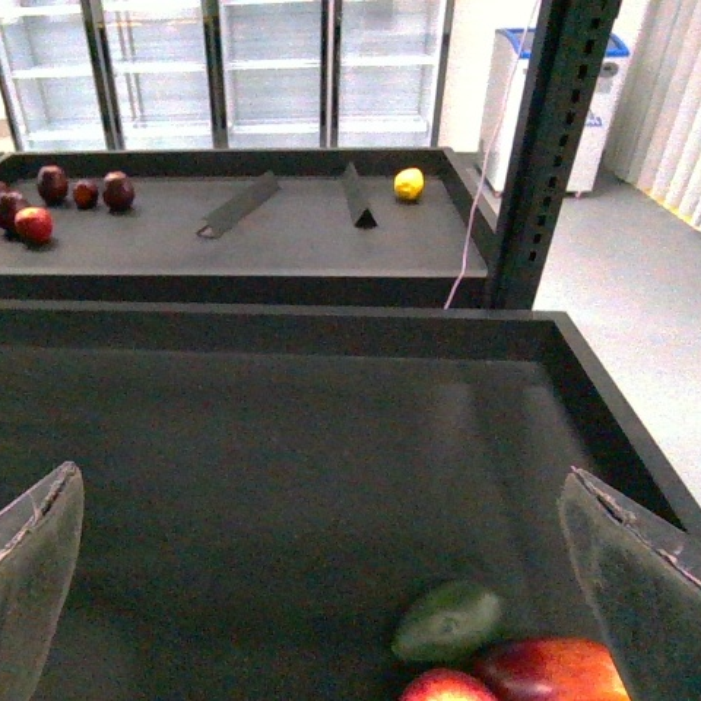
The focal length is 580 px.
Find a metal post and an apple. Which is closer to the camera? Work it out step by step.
Metal post: pixel (573, 35), depth ~ 63.4 cm
Apple: pixel (34, 219), depth ~ 119.8 cm
Compare the depths: 63.4 < 119.8
Closer to the camera: metal post
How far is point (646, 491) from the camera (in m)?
0.575
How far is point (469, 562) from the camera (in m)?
0.561
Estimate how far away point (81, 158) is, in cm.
155.8
